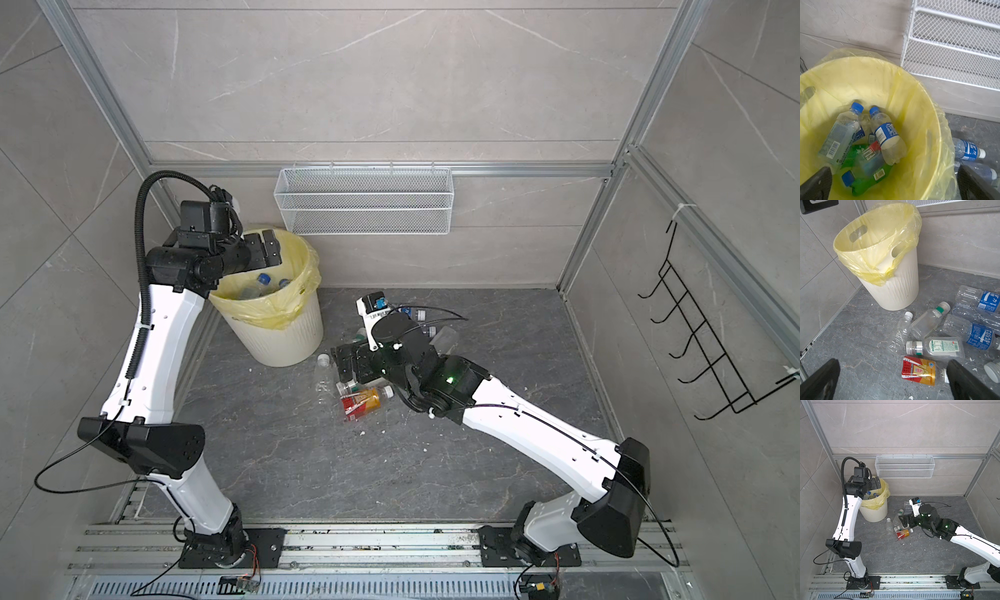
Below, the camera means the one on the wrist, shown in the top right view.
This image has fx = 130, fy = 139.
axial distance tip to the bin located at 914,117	7 inches
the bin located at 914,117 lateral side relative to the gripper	right
